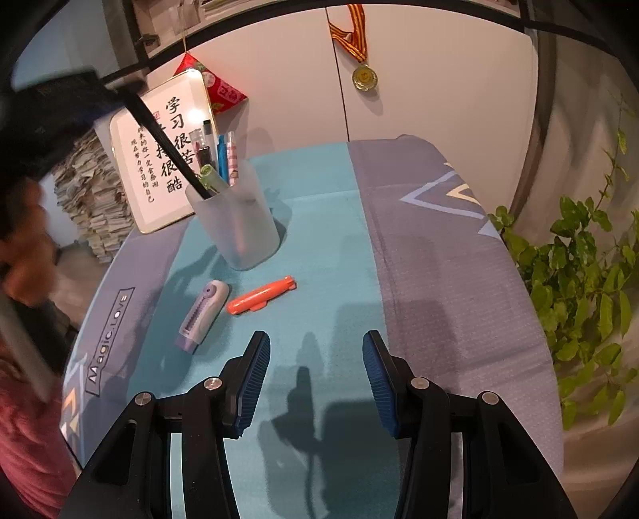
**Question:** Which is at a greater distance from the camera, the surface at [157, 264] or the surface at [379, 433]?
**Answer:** the surface at [157, 264]

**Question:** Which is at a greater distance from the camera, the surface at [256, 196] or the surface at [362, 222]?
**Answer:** the surface at [362, 222]

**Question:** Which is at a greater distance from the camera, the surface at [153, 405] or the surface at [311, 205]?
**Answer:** the surface at [311, 205]

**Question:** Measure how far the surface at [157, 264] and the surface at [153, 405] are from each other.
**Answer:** 29.4 cm

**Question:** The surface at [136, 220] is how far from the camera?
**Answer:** 33.4 cm

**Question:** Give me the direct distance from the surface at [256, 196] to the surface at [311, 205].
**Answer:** 10.7 cm

